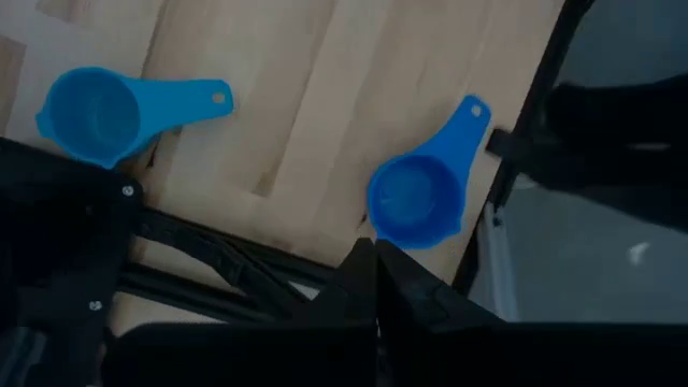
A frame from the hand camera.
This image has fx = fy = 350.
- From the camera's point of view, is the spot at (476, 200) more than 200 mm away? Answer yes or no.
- yes
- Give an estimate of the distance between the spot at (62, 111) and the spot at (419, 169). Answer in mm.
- The distance from the spot at (62, 111) to the spot at (419, 169) is 295 mm.
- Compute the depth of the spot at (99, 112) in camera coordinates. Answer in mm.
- The depth of the spot at (99, 112) is 283 mm.
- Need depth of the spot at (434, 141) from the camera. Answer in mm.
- From the lens, the spot at (434, 141) is about 285 mm away.
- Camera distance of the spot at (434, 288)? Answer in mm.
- The distance between the camera and the spot at (434, 288) comes out to 72 mm.
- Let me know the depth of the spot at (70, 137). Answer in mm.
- The z-distance from the camera to the spot at (70, 137) is 271 mm.
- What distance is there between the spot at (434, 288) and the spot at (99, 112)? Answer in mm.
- The Euclidean distance from the spot at (434, 288) to the spot at (99, 112) measures 319 mm.
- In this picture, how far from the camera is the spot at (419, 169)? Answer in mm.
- The spot at (419, 169) lies at roughly 318 mm from the camera.
